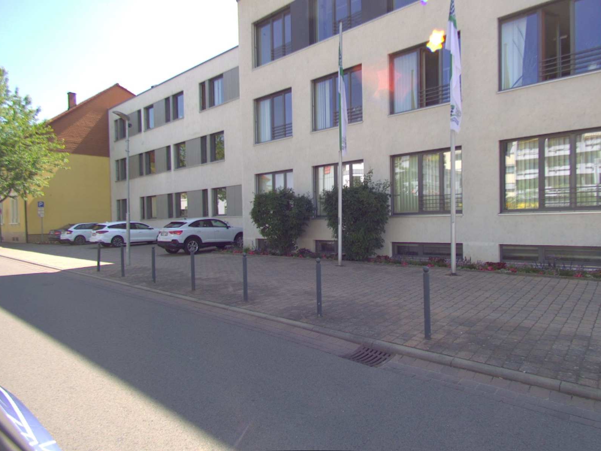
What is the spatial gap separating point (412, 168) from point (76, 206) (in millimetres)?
28982

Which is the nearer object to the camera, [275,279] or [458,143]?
[275,279]

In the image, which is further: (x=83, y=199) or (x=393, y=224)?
(x=83, y=199)

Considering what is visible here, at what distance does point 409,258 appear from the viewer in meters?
10.7

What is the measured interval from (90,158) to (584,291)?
34610 millimetres

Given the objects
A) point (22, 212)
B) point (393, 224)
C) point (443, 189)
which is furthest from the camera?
point (22, 212)

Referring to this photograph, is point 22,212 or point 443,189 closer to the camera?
point 443,189

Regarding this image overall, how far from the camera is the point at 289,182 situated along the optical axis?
52.3 ft

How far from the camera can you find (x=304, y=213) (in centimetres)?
1333

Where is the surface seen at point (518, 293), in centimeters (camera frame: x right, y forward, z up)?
(401, 675, -122)

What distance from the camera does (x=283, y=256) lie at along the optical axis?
13.8 metres

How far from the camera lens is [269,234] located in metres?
13.7

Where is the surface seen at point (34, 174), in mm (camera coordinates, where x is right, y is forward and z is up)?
(-18699, 27161, 3516)

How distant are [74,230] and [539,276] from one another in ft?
87.4

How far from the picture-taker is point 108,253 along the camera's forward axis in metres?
19.4

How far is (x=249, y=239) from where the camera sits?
16982 millimetres

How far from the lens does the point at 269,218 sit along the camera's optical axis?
13561 mm

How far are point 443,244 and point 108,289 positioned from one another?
9213 mm

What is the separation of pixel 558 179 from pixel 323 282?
669 cm

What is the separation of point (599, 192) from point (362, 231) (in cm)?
595

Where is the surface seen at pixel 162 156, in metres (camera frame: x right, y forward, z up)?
(-9.76, 27.09, 4.75)

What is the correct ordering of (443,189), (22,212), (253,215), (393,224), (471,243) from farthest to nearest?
1. (22,212)
2. (253,215)
3. (393,224)
4. (443,189)
5. (471,243)

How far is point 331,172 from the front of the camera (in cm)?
1451
